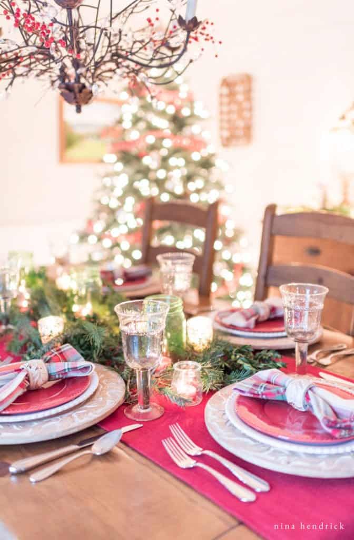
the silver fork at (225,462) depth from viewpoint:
110.1 centimetres
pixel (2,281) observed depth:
163.6 centimetres
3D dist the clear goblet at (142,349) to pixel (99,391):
13.8 centimetres
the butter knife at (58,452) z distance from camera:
114.0 centimetres
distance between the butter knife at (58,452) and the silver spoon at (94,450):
5.1 centimetres
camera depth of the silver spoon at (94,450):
114.8 centimetres
